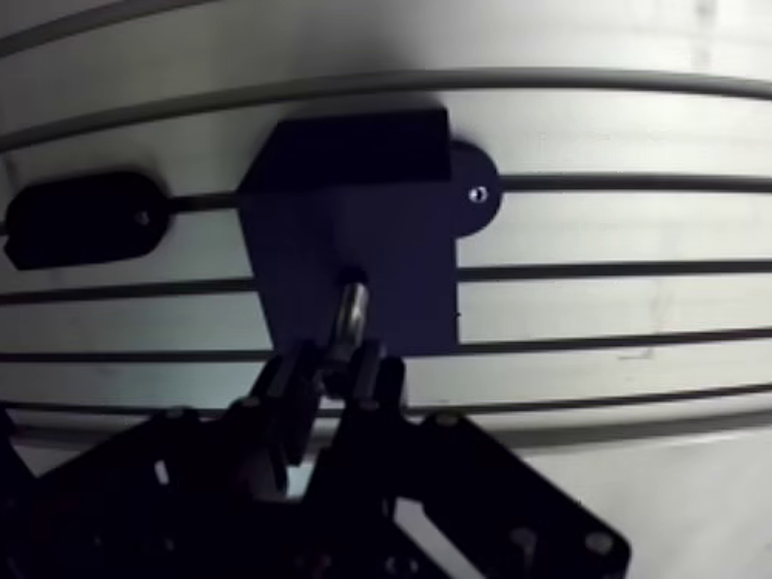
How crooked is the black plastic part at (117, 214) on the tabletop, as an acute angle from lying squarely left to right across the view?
4 deg
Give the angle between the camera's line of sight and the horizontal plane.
53 deg
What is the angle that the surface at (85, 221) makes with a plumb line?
76 deg
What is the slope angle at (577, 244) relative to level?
0 deg
